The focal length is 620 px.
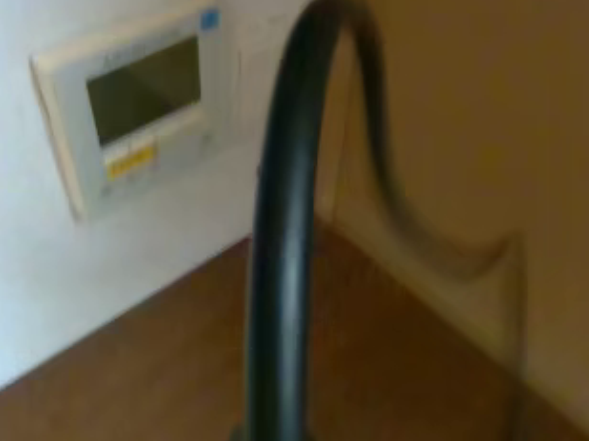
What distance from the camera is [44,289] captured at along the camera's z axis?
1.511 ft

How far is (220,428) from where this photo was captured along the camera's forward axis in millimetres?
477

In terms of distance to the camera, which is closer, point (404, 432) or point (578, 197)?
point (578, 197)

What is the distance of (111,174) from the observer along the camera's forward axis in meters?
0.42

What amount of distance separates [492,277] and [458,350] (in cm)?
7.8

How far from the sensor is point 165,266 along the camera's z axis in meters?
0.55

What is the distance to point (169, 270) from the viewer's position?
55.9 cm

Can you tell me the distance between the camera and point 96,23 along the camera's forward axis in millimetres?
363

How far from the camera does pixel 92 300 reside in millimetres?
506

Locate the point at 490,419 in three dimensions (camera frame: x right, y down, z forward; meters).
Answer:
(0.157, 0.160, 0.500)

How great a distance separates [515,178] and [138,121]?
264 mm

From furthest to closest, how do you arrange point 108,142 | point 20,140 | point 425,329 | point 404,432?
point 425,329 → point 404,432 → point 108,142 → point 20,140

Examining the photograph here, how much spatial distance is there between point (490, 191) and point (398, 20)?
143 millimetres

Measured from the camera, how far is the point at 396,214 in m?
0.56

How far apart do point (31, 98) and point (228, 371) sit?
26.8 centimetres

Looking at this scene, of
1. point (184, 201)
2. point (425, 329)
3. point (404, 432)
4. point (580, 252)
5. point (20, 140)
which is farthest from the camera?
point (425, 329)

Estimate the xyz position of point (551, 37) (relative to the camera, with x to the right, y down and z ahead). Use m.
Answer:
(0.154, -0.110, 0.376)

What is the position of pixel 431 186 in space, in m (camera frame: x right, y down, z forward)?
(0.110, -0.028, 0.507)

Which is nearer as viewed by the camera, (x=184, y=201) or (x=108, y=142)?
(x=108, y=142)

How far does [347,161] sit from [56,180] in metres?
0.27

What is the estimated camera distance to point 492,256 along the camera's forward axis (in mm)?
495

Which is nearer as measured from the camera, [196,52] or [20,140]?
[20,140]
